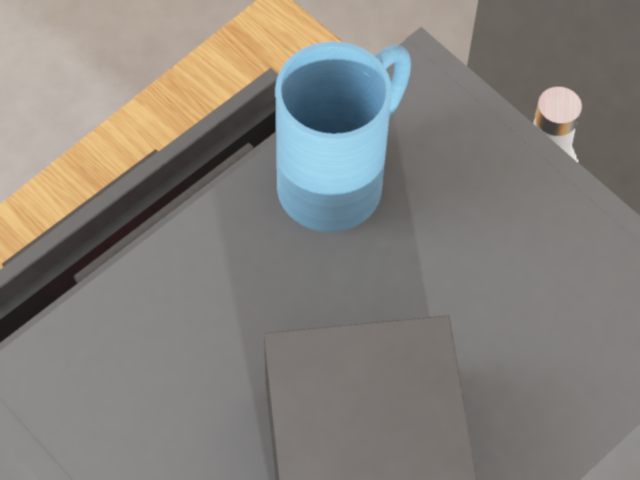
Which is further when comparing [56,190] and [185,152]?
[56,190]

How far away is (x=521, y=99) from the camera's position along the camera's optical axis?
195.5cm

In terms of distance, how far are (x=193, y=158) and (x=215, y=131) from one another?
0.03m

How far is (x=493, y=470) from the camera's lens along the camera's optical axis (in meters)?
0.91

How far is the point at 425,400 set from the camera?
0.85 m

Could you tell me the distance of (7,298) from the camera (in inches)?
45.46

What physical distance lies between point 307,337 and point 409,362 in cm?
5.7

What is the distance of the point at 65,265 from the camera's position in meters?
1.17

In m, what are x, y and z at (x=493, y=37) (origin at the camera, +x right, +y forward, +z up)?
(0.207, 1.909, 0.242)

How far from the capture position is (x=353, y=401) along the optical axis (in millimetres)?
846

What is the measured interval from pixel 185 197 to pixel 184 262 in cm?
11.6

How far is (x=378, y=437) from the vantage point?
0.84m

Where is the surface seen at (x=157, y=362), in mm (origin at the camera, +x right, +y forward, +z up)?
(-95, 933, -71)

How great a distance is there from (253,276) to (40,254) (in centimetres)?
24.7

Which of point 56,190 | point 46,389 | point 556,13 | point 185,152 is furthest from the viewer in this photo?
point 556,13

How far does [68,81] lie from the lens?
7.345 ft

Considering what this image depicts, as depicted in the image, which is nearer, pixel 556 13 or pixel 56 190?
pixel 56 190

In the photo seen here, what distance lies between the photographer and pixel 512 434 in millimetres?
915

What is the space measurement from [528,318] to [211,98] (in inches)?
20.32

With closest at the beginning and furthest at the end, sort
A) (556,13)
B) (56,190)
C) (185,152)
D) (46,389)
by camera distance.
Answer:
(46,389) < (185,152) < (56,190) < (556,13)

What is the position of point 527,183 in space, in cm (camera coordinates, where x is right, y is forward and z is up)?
(12.9, 99.5, 3.5)

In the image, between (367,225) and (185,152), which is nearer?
(367,225)

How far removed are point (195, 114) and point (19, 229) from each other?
7.15 inches
